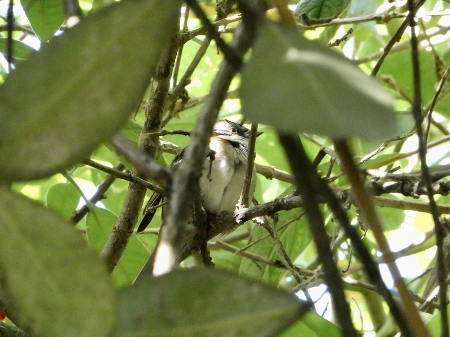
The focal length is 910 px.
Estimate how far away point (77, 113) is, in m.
0.334
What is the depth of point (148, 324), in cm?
33.0
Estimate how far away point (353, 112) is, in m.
0.324
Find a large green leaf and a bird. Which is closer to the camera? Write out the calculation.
Large green leaf: at (180, 331), depth ~ 33.0 cm
Bird: at (213, 175), depth ~ 72.8 cm
Comparison: 33.0 < 72.8
Closer to the camera: large green leaf
